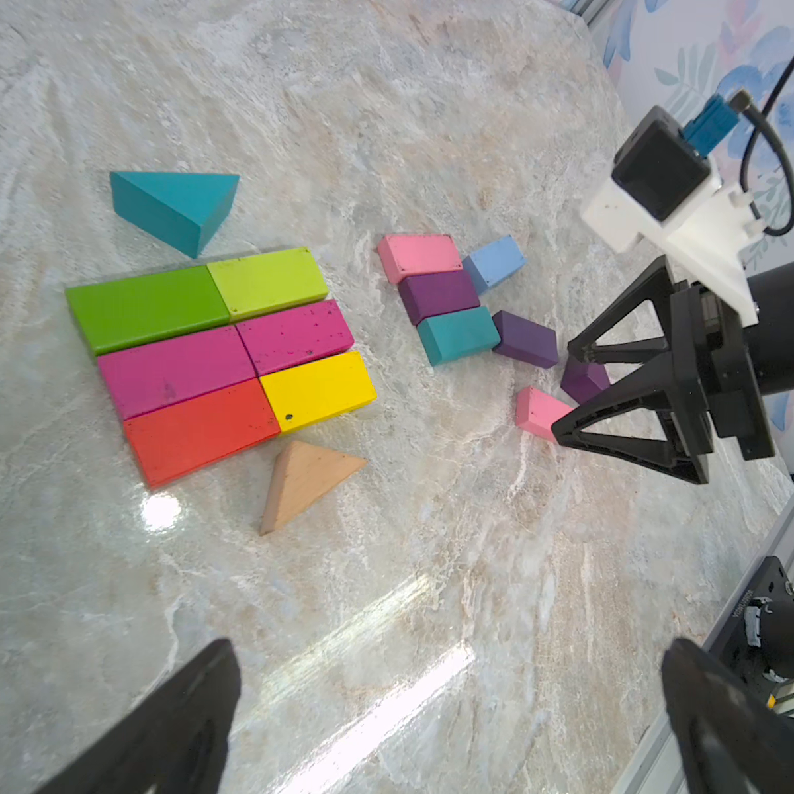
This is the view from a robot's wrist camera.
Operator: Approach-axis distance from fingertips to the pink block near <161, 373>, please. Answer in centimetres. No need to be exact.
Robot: 13 cm
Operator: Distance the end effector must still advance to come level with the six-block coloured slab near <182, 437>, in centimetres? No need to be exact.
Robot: 11 cm
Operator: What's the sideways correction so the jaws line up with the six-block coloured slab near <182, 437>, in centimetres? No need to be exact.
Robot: Left 12 cm
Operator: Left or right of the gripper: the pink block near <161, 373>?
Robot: Left
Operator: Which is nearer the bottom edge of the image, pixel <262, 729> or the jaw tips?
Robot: Pixel <262, 729>
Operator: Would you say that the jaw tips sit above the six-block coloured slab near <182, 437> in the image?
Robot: No
